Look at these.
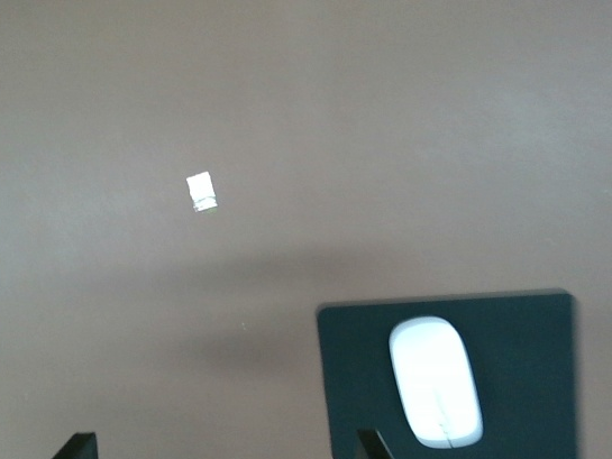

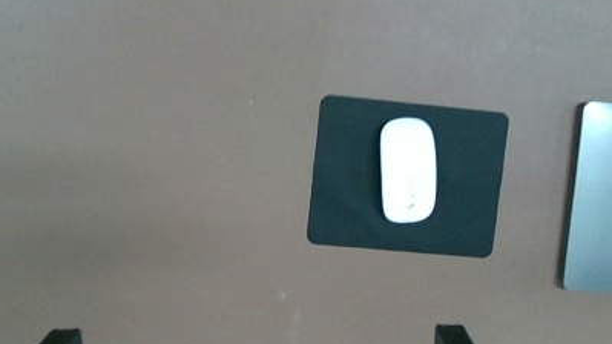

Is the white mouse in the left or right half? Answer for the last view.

right

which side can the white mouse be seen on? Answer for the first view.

right

